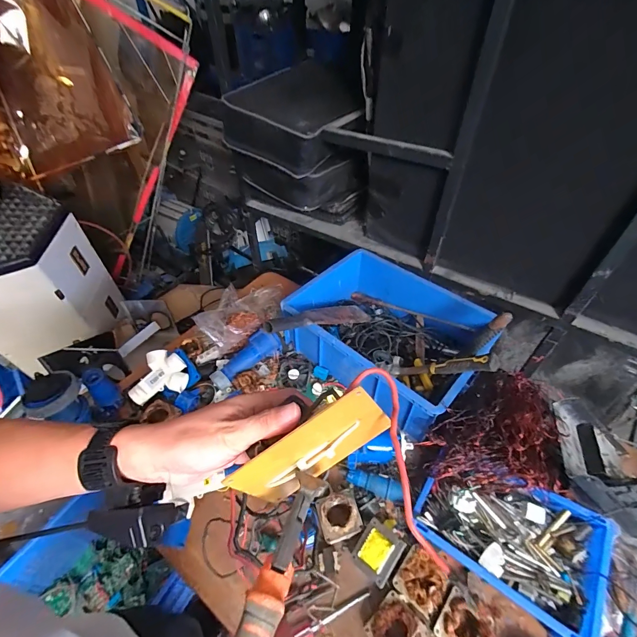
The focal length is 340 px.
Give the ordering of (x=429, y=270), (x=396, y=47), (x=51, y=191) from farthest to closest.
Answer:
(x=51, y=191), (x=429, y=270), (x=396, y=47)

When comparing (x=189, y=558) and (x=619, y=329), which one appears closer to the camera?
(x=189, y=558)

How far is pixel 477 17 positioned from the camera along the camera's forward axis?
0.639m

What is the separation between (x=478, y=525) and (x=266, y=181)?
1089 mm

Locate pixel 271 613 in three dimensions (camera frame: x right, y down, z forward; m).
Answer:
(-0.028, 0.176, 0.202)

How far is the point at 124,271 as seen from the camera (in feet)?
5.431

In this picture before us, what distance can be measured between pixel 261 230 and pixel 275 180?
0.785 metres

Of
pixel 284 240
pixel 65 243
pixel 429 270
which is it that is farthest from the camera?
pixel 284 240

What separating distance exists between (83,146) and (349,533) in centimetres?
157.0

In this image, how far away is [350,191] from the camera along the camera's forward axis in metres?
1.137

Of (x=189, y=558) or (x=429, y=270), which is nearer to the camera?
(x=189, y=558)

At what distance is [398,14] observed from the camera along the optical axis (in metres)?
0.700

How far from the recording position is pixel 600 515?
62.8cm

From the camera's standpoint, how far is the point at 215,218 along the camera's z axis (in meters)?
1.729

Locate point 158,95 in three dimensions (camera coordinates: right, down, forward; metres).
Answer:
(-0.747, -1.039, 1.571)

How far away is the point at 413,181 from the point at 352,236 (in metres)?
0.304

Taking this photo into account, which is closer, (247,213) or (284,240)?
(247,213)

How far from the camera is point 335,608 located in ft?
2.051

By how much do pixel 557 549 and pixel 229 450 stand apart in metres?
0.700

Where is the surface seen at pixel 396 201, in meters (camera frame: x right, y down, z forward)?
(0.221, -0.333, 0.955)

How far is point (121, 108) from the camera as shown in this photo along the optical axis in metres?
1.241

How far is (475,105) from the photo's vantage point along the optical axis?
0.722 meters

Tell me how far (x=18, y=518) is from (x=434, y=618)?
61.99 inches
